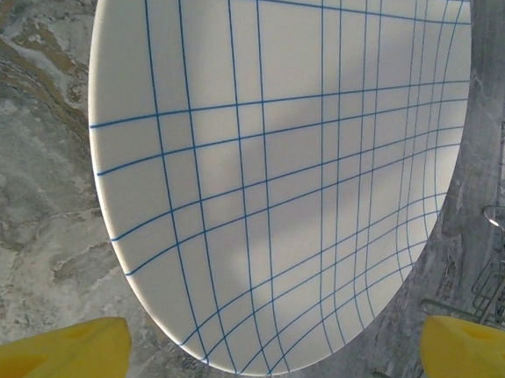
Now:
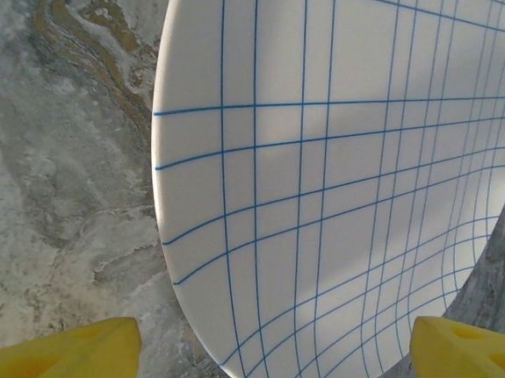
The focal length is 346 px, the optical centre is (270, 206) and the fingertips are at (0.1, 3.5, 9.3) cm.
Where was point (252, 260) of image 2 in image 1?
[203, 249]
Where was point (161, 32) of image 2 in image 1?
[90, 49]
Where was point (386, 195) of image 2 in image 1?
[331, 181]
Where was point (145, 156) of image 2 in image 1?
[90, 163]
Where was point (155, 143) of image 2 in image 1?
[94, 152]
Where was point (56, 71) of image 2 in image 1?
out of view
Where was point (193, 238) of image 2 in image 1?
[141, 233]
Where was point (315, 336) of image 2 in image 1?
[275, 314]
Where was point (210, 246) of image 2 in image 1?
[159, 239]
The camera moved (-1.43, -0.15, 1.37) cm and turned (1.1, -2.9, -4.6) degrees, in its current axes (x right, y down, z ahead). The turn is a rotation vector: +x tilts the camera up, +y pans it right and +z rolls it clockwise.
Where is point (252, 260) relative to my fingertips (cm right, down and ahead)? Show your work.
Same point in image 1: (203, 249)
Lens distortion: small
Without the rotation = (203, 249) rotated by (-1.1, 2.9, 4.6) degrees = (217, 251)
Parallax in x = 217 − 252 = -35 px
Pixels from centre = 217 − 270 = -53 px
Depth = (focal length × move right − pixels from centre × move ahead) / parallax = (346 × (-1.43) − (-53) × 1.37) / (-35) = (-494.78 − (-72.61)) / (-35) = -422.17 / (-35) = 12.1 cm
Right of the camera = (x − centre x) × depth / focal length = (252 − 270) × 12.1 / 346 = -0.6 cm
Down from the camera = (y − centre y) × depth / focal length = (260 − 206) × 12.1 / 346 = 1.9 cm
From the fingertips = (right, down, depth) − fingertips = (-0.6, 1.9, 12.1) − (0.1, 3.5, 9.3) = (-0.7, -1.6, 2.8) cm
Between the fingers? no
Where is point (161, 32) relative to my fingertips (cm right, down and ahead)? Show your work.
Same point in image 1: (90, 49)
Lens distortion: small
Without the rotation = (90, 49) rotated by (-1.1, 2.9, 4.6) degrees = (125, 48)
Parallax in x = 125 − 161 = -36 px
Pixels from centre = 125 − 270 = -145 px
Depth = (focal length × move right − pixels from centre × move ahead) / parallax = (346 × (-1.43) − (-145) × 1.37) / (-36) = (-494.78 − (-198.65)) / (-36) = -296.13 / (-36) = 8.2 cm
Right of the camera = (x − centre x) × depth / focal length = (161 − 270) × 8.2 / 346 = -2.6 cm
Down from the camera = (y − centre y) × depth / focal length = (32 − 206) × 8.2 / 346 = -4.1 cm
From the fingertips = (right, down, depth) − fingertips = (-2.6, -4.1, 8.2) − (0.1, 3.5, 9.3) = (-2.7, -7.6, -1.1) cm
Between the fingers? no
